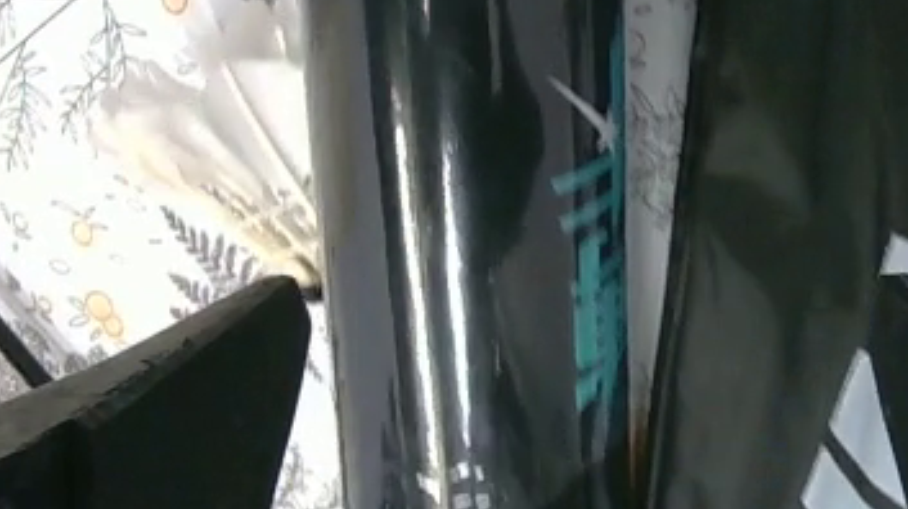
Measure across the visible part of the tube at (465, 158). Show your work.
Physical size ≈ 6.1 cm
Edge pixels: (311, 164), (624, 152)
Apparent size = √((624 − 311)² + (164 − 152)²) = 313 px
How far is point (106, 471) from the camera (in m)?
0.090
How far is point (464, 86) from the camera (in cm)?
17.4
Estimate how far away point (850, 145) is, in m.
0.211
